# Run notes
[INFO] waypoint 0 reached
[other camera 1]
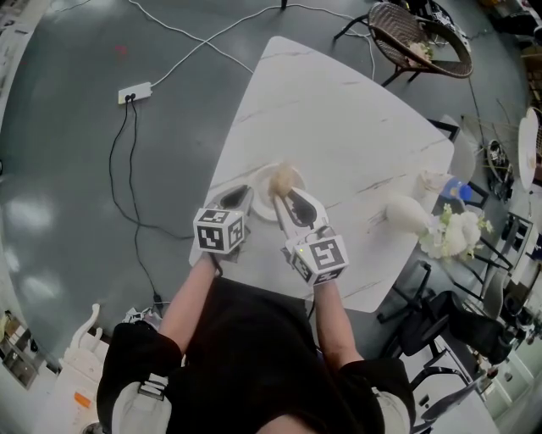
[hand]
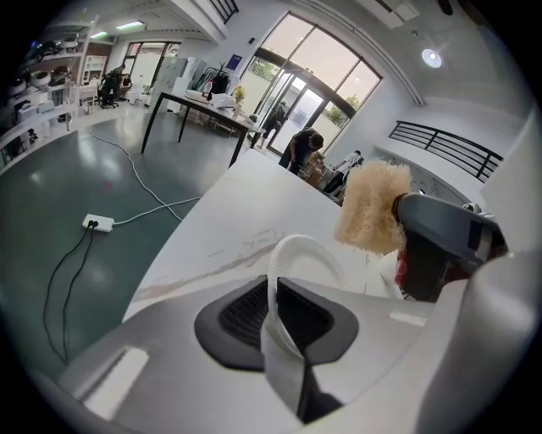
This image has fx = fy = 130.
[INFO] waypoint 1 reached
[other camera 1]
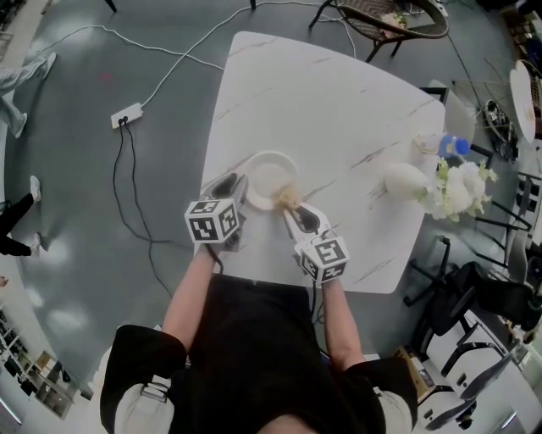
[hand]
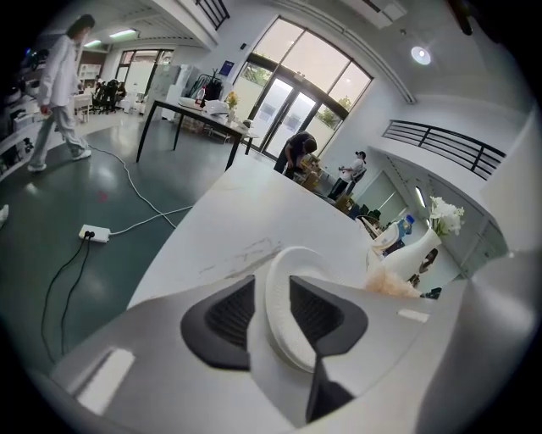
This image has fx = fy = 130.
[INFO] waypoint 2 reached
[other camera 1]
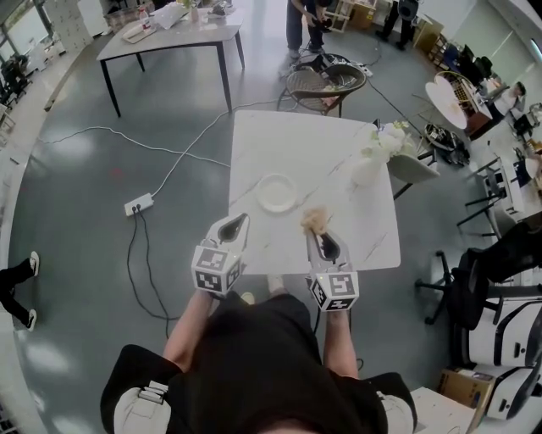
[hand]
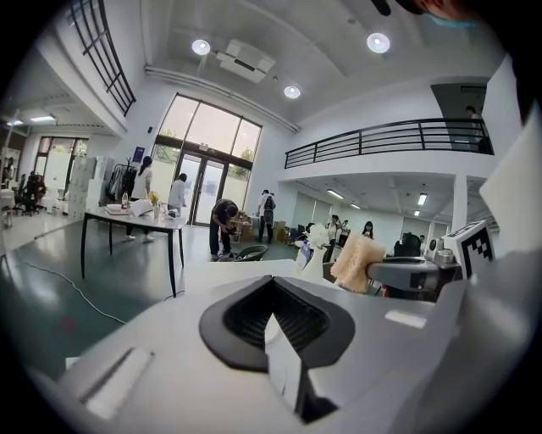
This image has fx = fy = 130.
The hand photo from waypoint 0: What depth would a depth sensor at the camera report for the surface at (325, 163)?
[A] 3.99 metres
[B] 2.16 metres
A

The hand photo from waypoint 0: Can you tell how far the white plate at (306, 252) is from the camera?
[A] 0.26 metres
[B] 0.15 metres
B

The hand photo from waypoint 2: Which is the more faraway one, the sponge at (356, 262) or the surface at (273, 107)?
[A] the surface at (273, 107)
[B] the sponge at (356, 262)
A

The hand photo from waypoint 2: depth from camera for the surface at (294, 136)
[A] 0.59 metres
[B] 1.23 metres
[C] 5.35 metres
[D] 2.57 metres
C

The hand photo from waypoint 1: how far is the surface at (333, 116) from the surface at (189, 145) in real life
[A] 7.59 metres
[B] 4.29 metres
B

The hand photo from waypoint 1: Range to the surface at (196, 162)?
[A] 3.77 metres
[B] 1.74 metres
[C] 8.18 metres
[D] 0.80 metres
B

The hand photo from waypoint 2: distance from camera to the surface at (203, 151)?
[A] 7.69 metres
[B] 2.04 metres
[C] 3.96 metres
C

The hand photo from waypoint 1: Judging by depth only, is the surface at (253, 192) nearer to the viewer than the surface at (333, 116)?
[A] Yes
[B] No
A

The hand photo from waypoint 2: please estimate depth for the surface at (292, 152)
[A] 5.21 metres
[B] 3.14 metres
A

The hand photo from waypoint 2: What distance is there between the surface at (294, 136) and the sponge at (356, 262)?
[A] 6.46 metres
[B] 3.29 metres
A

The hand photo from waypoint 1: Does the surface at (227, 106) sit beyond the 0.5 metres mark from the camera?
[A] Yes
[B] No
A

